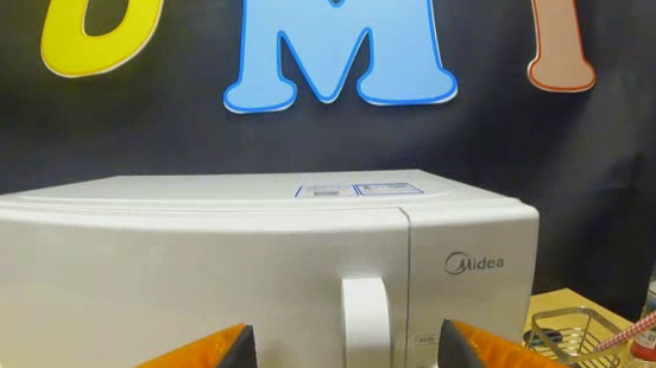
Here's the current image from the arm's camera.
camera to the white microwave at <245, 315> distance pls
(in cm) 16.8 cm
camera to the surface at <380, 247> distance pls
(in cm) 16.4 cm
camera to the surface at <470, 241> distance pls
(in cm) 16.3 cm
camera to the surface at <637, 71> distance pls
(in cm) 48.4 cm
